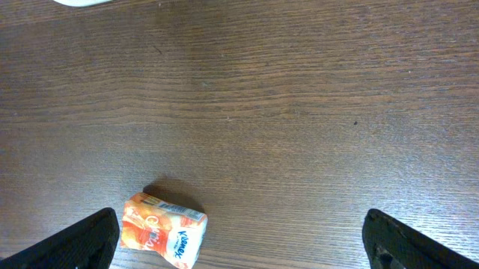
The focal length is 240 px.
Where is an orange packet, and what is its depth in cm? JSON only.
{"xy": [163, 226], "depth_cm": 21.6}
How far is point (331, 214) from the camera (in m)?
0.210
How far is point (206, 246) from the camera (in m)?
0.240
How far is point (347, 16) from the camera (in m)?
0.185
